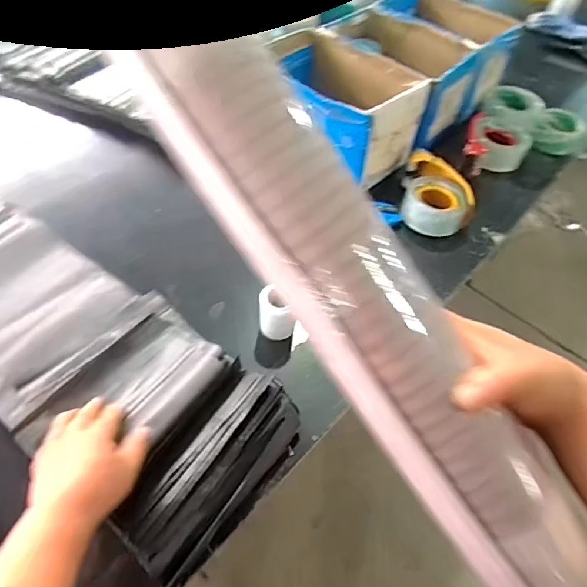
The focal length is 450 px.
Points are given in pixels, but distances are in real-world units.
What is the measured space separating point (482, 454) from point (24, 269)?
2.134 ft

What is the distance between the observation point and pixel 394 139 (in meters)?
0.791

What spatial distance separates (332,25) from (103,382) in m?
0.794

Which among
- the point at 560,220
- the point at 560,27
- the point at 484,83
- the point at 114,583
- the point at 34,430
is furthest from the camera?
the point at 560,220

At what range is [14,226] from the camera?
70.0 centimetres

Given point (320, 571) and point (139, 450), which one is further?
point (320, 571)

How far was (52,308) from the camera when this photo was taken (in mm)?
630

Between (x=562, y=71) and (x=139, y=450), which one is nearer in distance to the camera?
(x=139, y=450)

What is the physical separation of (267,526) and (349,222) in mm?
1195

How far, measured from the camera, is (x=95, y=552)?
46.1cm

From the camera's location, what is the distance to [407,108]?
753 mm

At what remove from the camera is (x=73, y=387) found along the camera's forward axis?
543 millimetres

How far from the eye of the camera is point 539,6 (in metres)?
1.597

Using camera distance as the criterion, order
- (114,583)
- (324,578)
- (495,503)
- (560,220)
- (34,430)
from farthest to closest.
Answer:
(560,220), (324,578), (34,430), (114,583), (495,503)

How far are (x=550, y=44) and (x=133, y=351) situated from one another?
1529 millimetres

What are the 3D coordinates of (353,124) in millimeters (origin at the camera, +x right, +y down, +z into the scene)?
(94, -266, 715)

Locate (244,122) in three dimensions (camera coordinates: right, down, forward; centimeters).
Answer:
(-2.9, -10.2, 26.9)

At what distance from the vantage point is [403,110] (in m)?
0.745

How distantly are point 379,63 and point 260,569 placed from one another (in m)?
1.255

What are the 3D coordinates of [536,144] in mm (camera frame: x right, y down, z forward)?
(512, -314, 956)

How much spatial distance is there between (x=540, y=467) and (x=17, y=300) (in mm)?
658

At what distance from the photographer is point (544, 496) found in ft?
1.041

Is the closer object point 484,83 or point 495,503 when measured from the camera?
point 495,503
